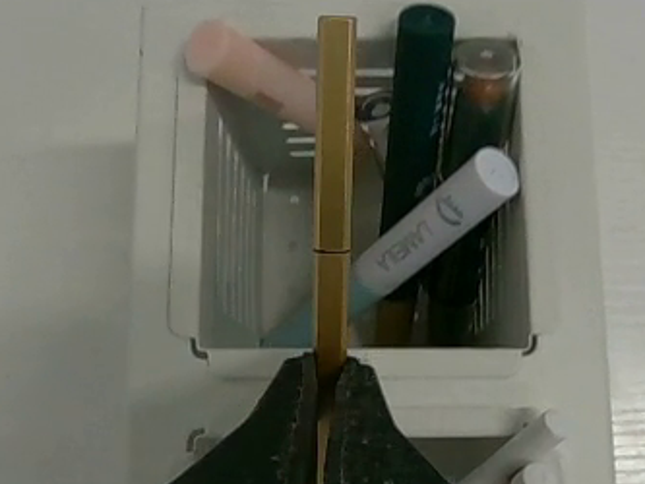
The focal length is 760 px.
Can you see the white slotted rack? Return JSON.
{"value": true}
Can you tell how far the dark stick at 421,107 is from the camera in inches? Roughly is fine. Return JSON.
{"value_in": 7}
Locate a silvery-white stick and estimate the distance from the camera (inches). Return JSON.
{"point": [518, 457], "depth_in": 6}
is the camera less than 13 inches away from the pale blue-white stick at 434,221
Return JSON.
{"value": true}
